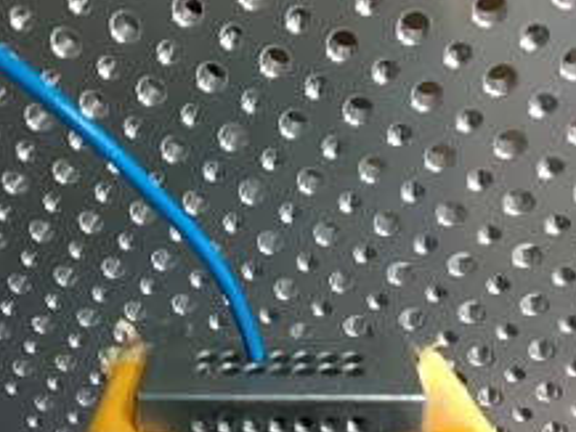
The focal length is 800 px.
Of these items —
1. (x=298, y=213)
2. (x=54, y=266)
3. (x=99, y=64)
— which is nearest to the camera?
(x=99, y=64)

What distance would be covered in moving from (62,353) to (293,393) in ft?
0.74

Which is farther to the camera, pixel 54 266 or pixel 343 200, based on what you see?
pixel 54 266

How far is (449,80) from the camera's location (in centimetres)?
23.0

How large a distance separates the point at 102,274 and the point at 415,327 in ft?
0.38

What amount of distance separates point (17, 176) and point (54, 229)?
0.072ft

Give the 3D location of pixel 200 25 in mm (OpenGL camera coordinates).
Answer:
(-25, 54, -233)

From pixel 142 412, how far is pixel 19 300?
0.681 ft

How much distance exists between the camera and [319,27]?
22.8 cm

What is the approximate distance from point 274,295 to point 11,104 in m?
0.11

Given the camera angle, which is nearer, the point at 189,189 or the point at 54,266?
the point at 189,189

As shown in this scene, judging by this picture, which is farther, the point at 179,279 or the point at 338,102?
the point at 179,279

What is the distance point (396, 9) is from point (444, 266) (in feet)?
0.28

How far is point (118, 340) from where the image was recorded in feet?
1.00

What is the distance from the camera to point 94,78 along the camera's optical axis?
0.809ft

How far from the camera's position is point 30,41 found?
0.798 feet

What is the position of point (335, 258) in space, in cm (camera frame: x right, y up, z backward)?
(1.6, -1.4, -26.9)

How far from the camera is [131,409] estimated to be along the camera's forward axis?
11.7cm

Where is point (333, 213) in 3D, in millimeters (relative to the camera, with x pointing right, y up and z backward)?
(15, 1, -259)

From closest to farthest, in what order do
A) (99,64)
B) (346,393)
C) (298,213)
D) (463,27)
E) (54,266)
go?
(346,393) → (463,27) → (99,64) → (298,213) → (54,266)

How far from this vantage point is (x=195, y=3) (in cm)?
23.5

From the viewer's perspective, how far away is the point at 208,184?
0.26m

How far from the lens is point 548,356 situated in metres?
0.28
